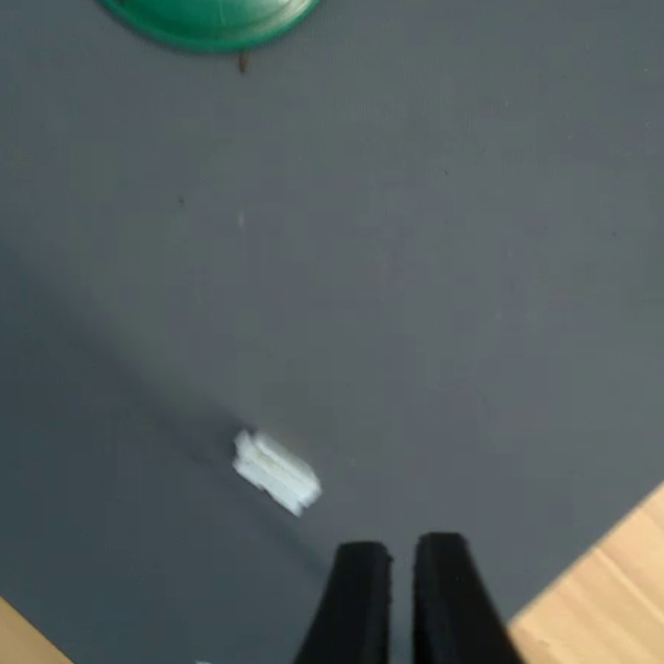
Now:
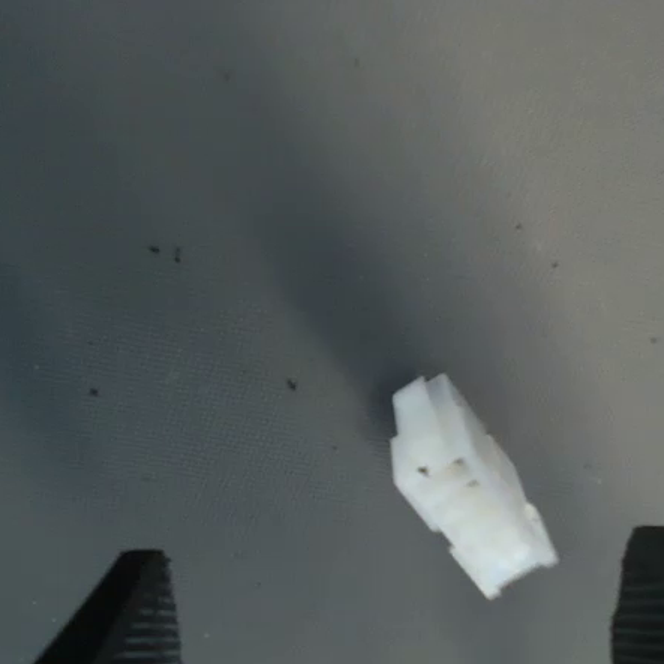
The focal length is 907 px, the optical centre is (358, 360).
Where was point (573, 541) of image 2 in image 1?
[319, 504]
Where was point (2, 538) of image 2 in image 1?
[40, 576]
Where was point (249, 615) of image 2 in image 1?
[171, 589]
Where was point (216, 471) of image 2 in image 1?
[133, 513]
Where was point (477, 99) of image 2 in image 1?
[194, 315]
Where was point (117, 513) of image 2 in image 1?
[92, 548]
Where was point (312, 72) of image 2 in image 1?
[123, 324]
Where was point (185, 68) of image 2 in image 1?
[72, 337]
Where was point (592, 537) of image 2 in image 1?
[327, 498]
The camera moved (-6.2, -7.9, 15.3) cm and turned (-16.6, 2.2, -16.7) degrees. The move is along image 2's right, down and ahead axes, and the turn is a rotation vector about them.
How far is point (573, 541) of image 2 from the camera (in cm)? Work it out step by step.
Match in image 1: (319, 504)
Lens distortion: small
Corrected for the turn = (319, 504) rotated by (16.6, -2.2, 16.7) degrees = (283, 221)
Shift in y = 221 - 541 = -320 px
Pixels from centre = 221 - 360 = -139 px
Depth = (focal length * move down - pixels from centre * move ahead) / shift = (907 * (-7.9) - (-139) * 15.3) / (-320) = (-7165.3 - (-2126.7)) / (-320) = -5038.6 / (-320) = 15.7 cm
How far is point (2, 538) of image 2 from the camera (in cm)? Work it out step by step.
Match in image 1: (40, 576)
Lens distortion: small
Corrected for the turn = (40, 576) rotated by (16.6, -2.2, 16.7) degrees = (-6, 209)
Shift in y = 209 - 538 = -329 px
Pixels from centre = 209 - 360 = -151 px
Depth = (focal length * move down - pixels from centre * move ahead) / shift = (907 * (-7.9) - (-151) * 15.3) / (-329) = (-7165.3 - (-2310.3)) / (-329) = -4855 / (-329) = 14.8 cm
